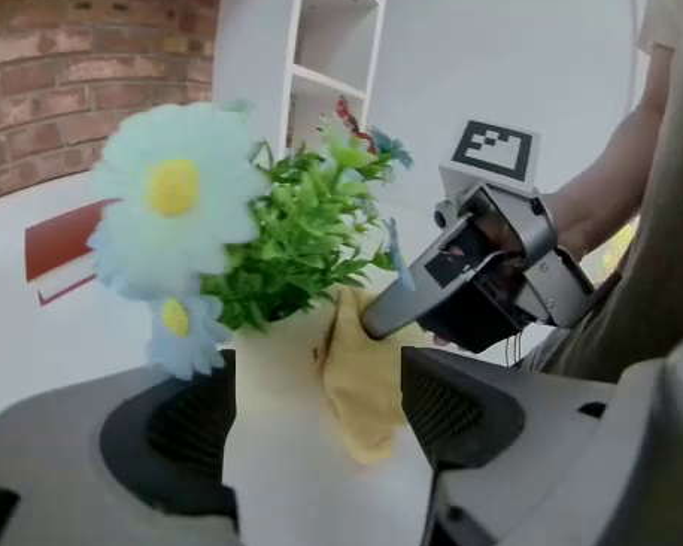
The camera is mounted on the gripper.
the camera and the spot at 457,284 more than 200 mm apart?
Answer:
no
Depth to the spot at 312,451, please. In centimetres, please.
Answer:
13.2
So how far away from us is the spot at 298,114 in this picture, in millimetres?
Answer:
553
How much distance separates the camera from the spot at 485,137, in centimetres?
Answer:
13.4
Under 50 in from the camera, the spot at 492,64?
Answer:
yes
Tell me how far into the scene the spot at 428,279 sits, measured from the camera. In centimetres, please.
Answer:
14.2
